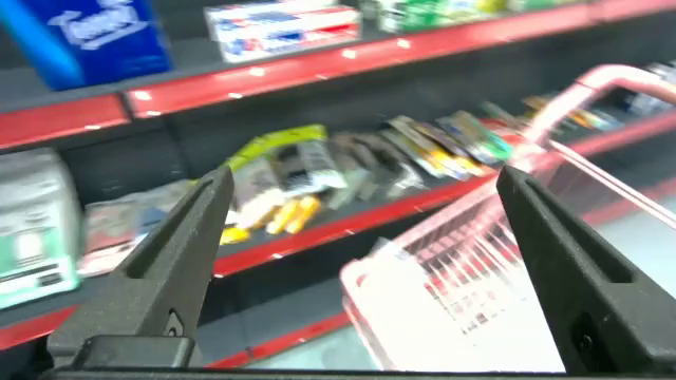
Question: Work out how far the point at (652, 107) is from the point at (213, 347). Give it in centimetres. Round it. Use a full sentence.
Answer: Going straight from the point at (652, 107) to the point at (213, 347) covers 160 cm.

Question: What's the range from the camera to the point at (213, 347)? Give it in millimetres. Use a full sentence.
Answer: In camera coordinates, the point at (213, 347) has a depth of 1061 mm.

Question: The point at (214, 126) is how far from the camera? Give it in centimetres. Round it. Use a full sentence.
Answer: The estimated depth of the point at (214, 126) from the camera is 93 cm.

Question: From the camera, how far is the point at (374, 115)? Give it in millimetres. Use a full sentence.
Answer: The point at (374, 115) appears at a camera distance of 1080 mm.

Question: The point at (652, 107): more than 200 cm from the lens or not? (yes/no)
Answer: No.

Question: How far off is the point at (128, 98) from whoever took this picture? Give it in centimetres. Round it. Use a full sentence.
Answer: From the lens, the point at (128, 98) is about 48 cm away.

